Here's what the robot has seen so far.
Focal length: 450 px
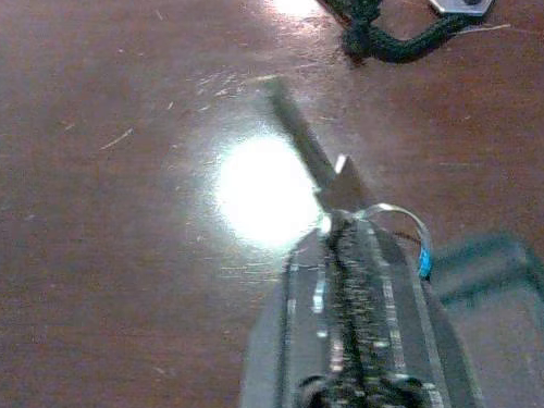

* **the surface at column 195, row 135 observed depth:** 15 cm.
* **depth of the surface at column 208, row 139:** 15 cm.
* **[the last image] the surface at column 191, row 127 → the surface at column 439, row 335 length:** 11 cm.
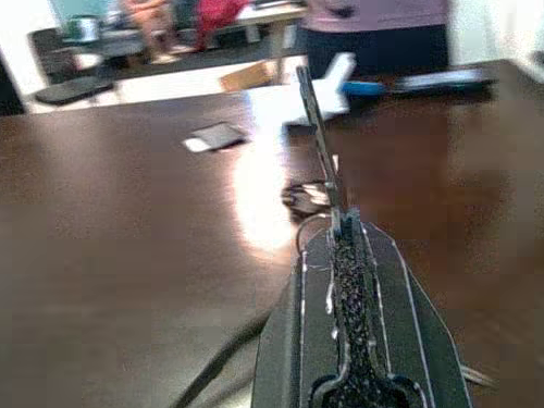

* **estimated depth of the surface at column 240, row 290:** 34 cm.
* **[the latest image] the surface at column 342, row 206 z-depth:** 10 cm.
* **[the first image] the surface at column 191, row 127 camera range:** 16 cm.
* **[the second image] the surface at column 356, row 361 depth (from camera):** 7 cm.
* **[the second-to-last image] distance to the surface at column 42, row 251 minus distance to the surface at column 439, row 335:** 8 cm.
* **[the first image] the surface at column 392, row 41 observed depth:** 15 cm.
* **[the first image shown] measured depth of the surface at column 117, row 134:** 16 cm.
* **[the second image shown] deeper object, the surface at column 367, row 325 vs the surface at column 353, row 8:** The surface at column 353, row 8.
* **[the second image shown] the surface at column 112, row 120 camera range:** 82 cm.
